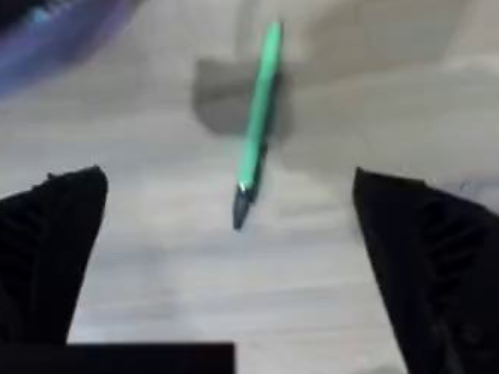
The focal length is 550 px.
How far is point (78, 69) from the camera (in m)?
0.377
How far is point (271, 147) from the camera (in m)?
0.368
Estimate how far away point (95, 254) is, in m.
0.411
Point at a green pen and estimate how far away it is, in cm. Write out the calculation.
Position in the image: (257, 117)
Opposite edges: (239, 231), (278, 22)
Size in pixels = √((278 − 239)² + (231 − 22)²) = 213 px
True size ≈ 14.5 cm
Distance from the camera = focal length × true size / size in pixels = 550 × 14.5 / 213 = 37.4 cm
